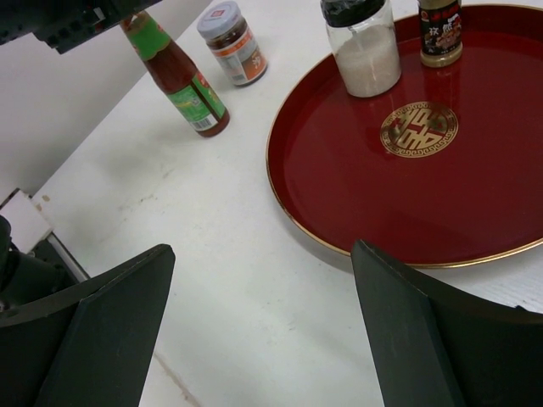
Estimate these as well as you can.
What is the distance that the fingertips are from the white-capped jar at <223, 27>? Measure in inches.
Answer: Roughly 14.4 inches.
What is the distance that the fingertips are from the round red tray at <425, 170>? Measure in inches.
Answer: Roughly 8.2 inches.
